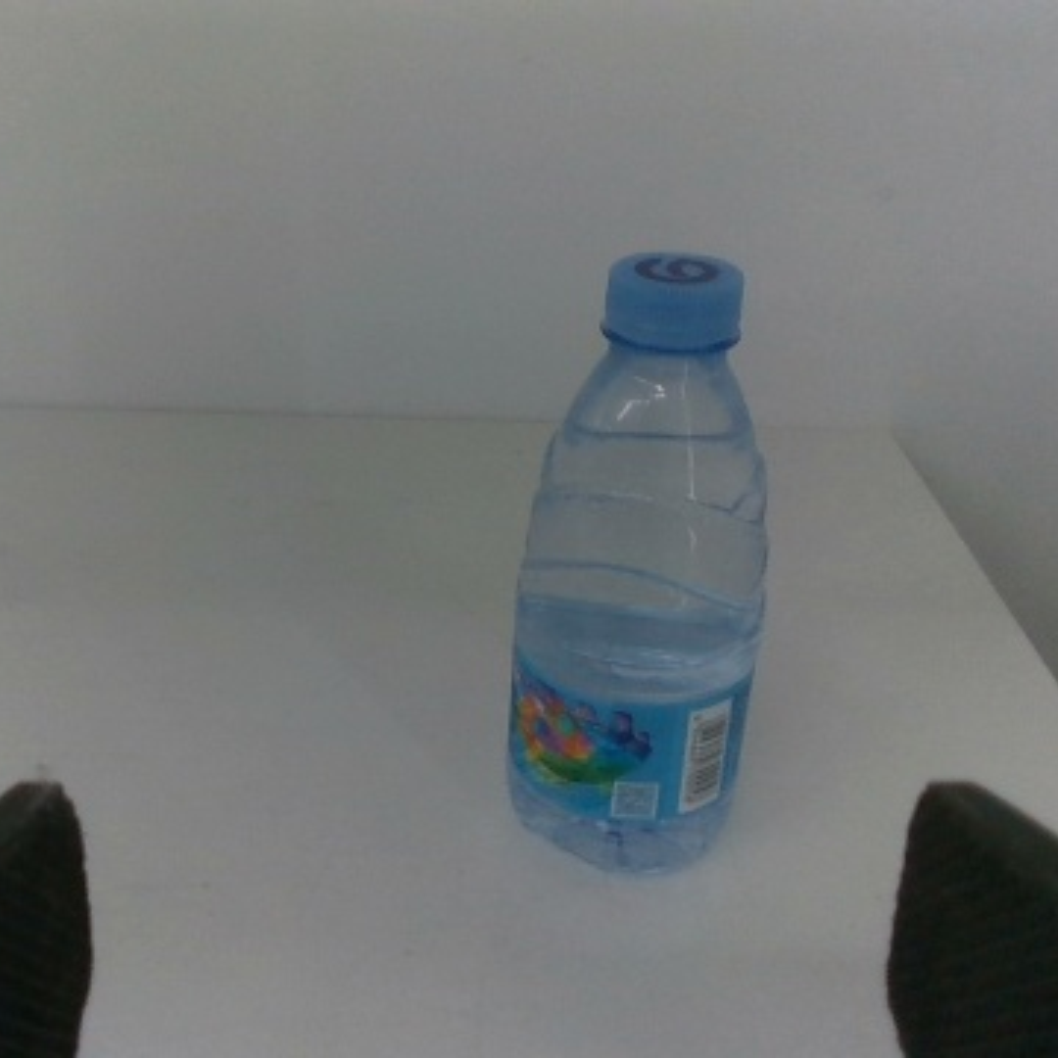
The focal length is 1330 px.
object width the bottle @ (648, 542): 59 millimeters
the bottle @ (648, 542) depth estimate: 324 millimeters
